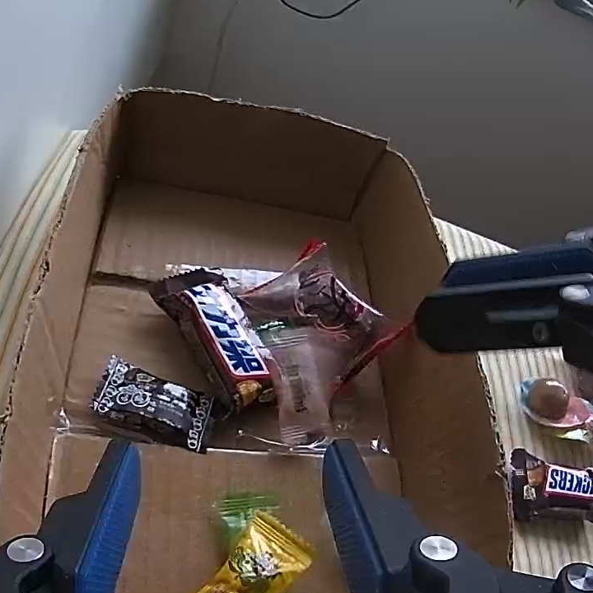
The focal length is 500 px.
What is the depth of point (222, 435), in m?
0.22
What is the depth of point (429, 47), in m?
0.57
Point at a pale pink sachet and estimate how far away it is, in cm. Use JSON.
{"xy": [301, 389], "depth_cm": 22.2}
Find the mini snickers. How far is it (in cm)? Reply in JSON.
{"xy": [561, 483], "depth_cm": 22.9}
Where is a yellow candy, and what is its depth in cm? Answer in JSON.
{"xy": [252, 578], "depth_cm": 17.4}
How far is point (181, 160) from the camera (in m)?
0.30
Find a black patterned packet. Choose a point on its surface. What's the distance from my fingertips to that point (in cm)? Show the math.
Where the fingertips would meet: pixel (225, 450), depth ≈ 13.1 cm
Black patterned packet: pixel (151, 405), depth ≈ 21.1 cm
Ahead = object depth - fingertip depth = 21.1 - 13.1 = 8.0 cm
Right of the fingertips ≈ -3.2 cm
Down from the fingertips ≈ 0.2 cm
Distance = √(ahead² + right² + down²) = √(8.0² + (-3.2)² + 0.2²) = 8.6 cm
